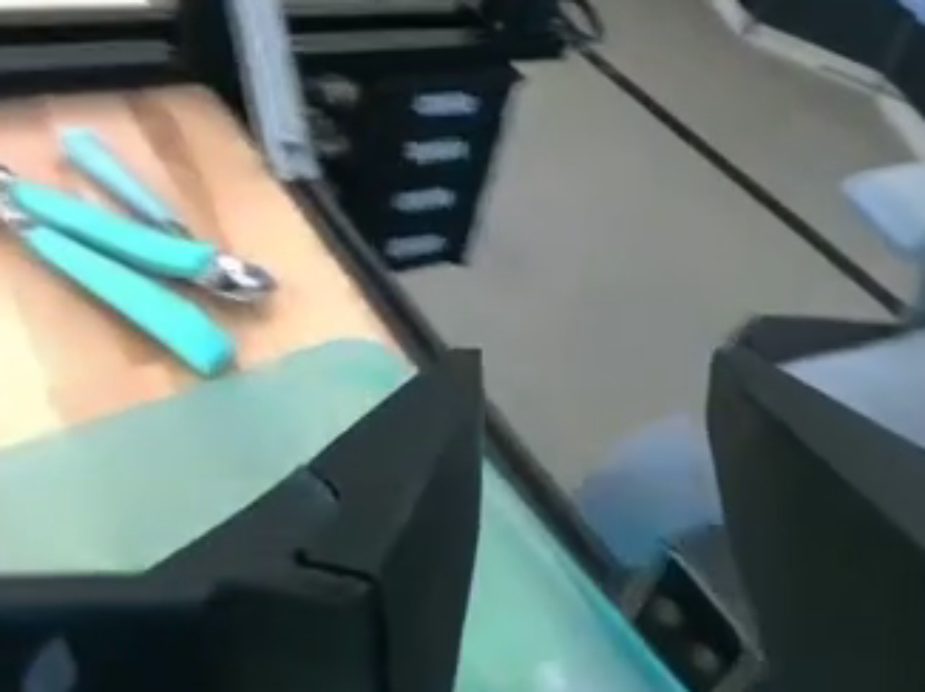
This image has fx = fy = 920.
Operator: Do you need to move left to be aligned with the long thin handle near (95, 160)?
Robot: yes
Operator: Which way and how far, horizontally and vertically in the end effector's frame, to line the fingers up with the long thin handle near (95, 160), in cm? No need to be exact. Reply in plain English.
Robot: To center the long thin handle near (95, 160) on the tool axis, the gripper moves 22 cm to the left and 7 cm down.
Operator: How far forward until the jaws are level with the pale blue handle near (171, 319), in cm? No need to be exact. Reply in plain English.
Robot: The along-axis distance from the fingertips to the pale blue handle near (171, 319) works out to 24 cm.
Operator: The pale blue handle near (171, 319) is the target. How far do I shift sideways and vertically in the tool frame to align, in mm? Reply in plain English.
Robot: The alignment correction needed for the pale blue handle near (171, 319) in the gripper frame is 152 mm to the left and 109 mm down.
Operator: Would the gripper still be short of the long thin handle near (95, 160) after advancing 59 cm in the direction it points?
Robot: no
